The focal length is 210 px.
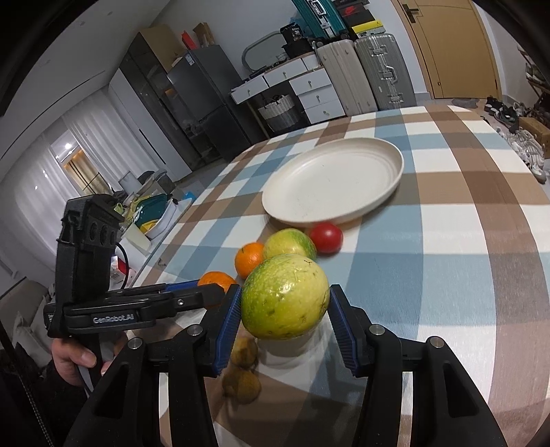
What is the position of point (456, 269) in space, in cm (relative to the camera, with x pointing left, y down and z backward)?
(-14.1, 2.6, -13.0)

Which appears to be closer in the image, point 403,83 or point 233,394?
point 233,394

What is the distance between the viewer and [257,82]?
1778 mm

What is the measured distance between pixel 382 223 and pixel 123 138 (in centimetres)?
415.8

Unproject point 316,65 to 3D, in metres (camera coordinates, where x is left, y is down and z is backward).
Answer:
(-0.288, -1.574, -1.439)

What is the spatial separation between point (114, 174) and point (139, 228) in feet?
9.90

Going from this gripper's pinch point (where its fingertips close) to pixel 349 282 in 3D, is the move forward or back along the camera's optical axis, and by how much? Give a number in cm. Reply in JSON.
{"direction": "forward", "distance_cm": 4.6}

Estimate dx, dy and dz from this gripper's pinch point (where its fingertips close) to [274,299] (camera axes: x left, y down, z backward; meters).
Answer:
(0.006, -0.007, 0.030)

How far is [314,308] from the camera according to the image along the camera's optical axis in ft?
0.34

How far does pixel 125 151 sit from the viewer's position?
266.2 cm

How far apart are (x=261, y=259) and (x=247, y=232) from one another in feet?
0.34

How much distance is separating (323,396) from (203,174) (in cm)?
335.6

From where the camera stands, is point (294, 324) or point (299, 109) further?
point (299, 109)

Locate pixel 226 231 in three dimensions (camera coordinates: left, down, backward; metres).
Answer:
(0.097, -0.012, -0.340)

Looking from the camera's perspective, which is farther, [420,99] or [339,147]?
[420,99]

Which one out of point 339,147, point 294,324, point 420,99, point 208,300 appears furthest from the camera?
point 420,99

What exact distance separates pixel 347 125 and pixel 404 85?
1557 mm

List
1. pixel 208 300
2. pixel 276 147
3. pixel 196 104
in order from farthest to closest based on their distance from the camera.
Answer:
pixel 196 104, pixel 276 147, pixel 208 300

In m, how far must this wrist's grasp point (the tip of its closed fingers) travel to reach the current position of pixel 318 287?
0.03

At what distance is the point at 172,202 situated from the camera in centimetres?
90.4

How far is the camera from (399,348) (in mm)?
63

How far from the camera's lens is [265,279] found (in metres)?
0.11

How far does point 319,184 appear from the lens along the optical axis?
0.30 meters

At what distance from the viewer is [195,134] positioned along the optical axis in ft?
9.33

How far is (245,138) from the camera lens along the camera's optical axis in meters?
2.43

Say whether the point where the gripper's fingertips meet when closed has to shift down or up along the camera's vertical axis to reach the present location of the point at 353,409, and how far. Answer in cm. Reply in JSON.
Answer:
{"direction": "down", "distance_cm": 7.8}

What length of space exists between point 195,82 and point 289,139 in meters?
2.40
